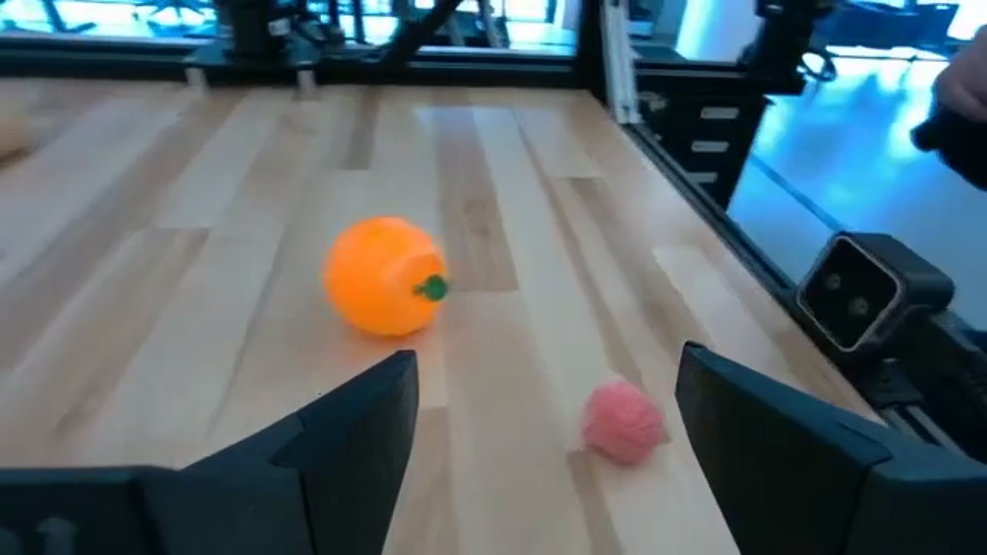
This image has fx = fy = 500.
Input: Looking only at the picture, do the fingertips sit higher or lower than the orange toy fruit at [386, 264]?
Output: Lower
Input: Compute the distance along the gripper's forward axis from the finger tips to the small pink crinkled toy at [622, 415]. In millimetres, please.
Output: 61
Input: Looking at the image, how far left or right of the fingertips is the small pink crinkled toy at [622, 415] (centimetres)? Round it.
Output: right: 4
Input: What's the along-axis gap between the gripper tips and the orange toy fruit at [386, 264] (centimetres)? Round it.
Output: 11
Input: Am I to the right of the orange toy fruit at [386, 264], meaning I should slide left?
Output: Yes
